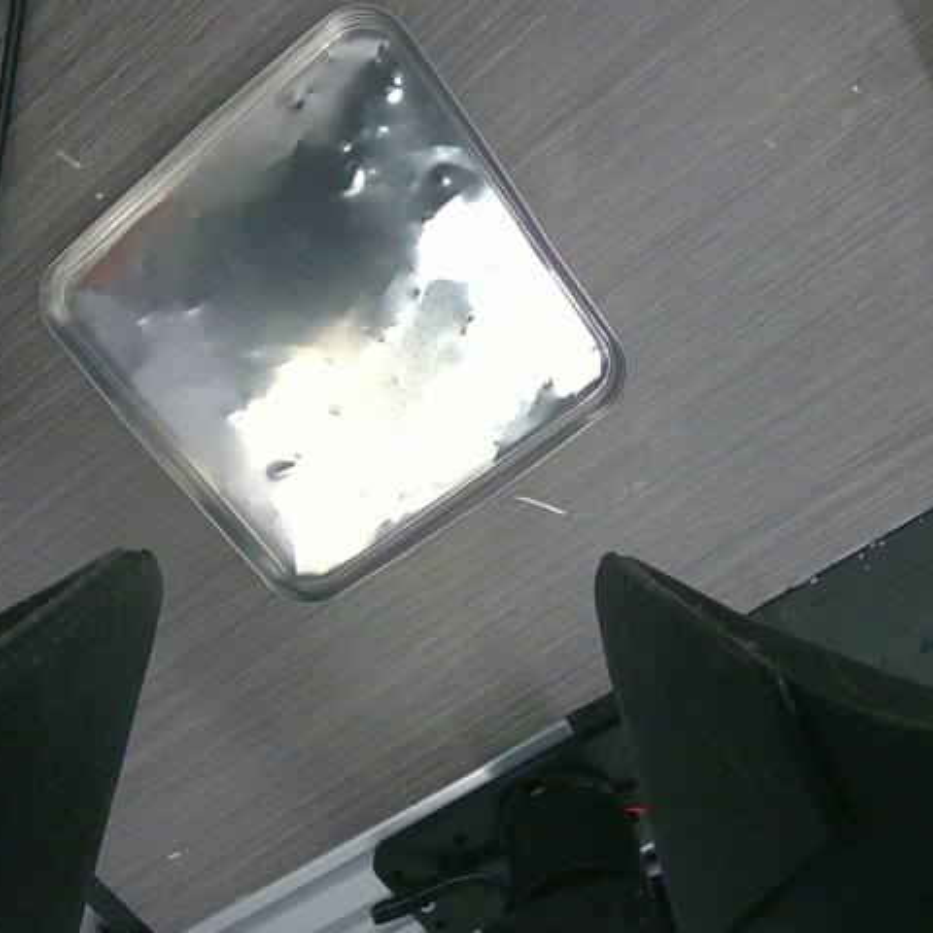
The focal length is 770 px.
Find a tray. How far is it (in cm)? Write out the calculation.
Position in the image: (323, 311)
Edge pixels: (192, 133), (475, 502)
Span in pixels = √((475 − 192)² + (502 − 133)²) = 465 px
Actual span ≈ 19.1 cm
Distance = focal length × actual span / span in pixels = 770 × 19.1 / 465 = 31.6 cm
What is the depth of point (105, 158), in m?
0.30
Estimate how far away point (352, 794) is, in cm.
39.1
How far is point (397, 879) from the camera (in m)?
0.40
